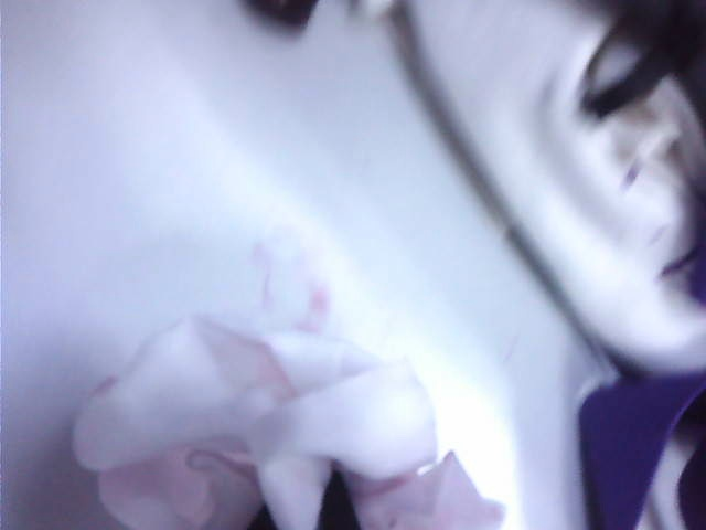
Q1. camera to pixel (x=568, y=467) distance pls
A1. 167 millimeters

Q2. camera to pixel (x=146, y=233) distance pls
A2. 118 millimeters

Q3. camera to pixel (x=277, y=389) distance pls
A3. 116 millimeters

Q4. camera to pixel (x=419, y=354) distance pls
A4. 148 millimeters

